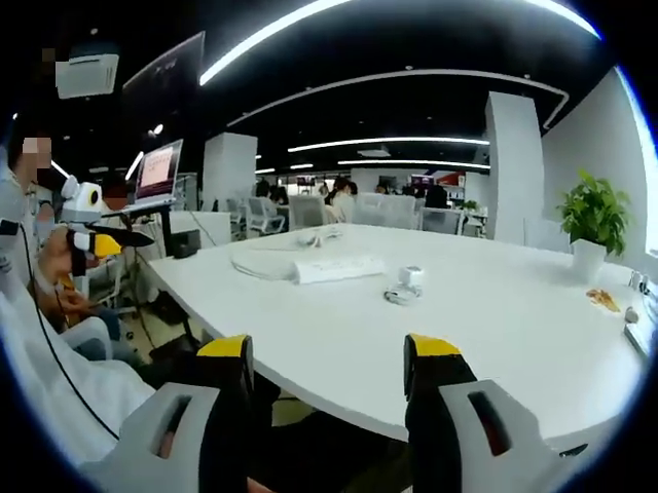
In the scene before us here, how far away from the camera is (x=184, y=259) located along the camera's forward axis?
21.82 inches

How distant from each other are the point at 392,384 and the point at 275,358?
125mm

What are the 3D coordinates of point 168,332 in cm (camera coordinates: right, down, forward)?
(-125.2, 68.3, 125.5)

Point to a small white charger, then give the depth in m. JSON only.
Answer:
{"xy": [408, 280], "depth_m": 0.396}

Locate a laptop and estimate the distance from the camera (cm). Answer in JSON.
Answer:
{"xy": [156, 175], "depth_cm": 68.0}

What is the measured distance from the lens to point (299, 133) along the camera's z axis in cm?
499.2

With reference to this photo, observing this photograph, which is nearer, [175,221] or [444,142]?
[175,221]

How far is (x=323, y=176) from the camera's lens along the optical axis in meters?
5.274

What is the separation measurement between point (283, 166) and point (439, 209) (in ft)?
15.256

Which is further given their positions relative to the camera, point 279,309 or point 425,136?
point 425,136

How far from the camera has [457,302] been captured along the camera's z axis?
12.76 inches

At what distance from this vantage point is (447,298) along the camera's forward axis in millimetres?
343

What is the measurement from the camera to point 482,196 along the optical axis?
4235mm

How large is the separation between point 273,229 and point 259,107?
2.521 metres

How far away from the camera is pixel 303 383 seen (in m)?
0.174

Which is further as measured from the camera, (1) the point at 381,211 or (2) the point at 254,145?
(2) the point at 254,145

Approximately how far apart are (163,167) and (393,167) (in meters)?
5.112

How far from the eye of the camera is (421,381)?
0.065 m

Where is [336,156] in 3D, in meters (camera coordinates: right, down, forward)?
(0.209, -2.259, 5.232)
